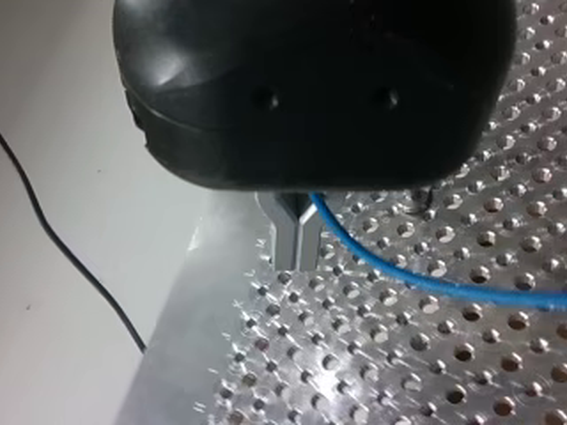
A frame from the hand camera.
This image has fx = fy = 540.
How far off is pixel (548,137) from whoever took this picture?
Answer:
29.8cm.
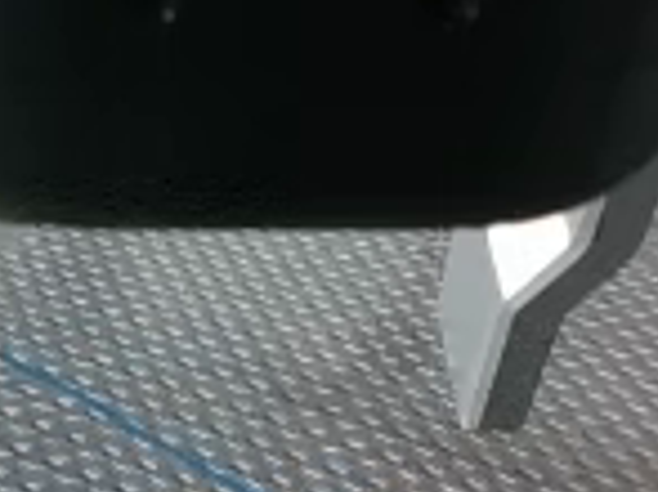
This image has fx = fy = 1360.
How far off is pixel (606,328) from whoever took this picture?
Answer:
75.4cm.
